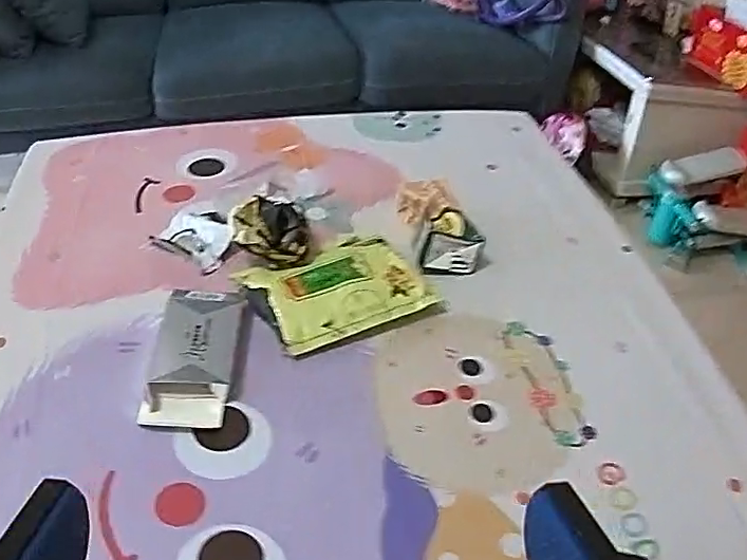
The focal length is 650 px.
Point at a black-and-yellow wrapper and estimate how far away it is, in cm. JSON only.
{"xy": [268, 225], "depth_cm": 58.4}
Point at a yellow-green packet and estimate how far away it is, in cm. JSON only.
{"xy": [343, 294], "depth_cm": 54.2}
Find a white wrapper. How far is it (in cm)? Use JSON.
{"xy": [194, 237], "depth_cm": 63.4}
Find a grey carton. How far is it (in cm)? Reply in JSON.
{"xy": [194, 360], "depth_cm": 48.8}
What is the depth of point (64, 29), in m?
1.884
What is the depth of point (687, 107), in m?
1.761
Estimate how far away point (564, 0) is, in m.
1.818
